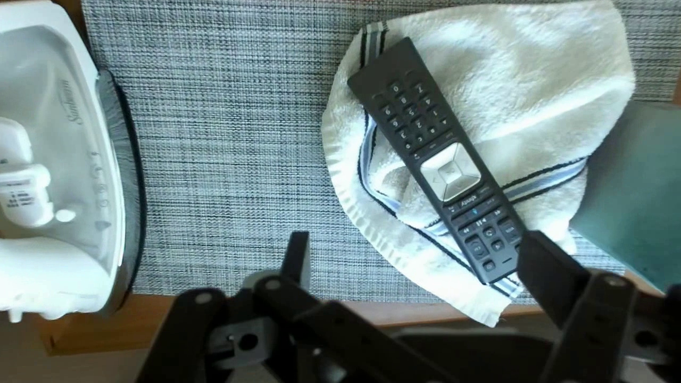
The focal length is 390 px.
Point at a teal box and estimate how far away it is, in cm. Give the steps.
Position in the image: (632, 197)
Edge pixels: (625, 110), (625, 265)
Apparent size = 265 − 110 = 155 px
Physical size ≈ 10.8 cm
Depth = focal length × physical size ÷ apparent size = 390 × 10.8 ÷ 155 = 27.2 cm
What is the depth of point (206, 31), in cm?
28.7
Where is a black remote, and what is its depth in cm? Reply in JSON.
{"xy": [441, 159], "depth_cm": 27.4}
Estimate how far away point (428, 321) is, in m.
0.369
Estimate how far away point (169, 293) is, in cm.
35.7
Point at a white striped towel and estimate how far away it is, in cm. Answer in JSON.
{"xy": [532, 90], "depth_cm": 26.4}
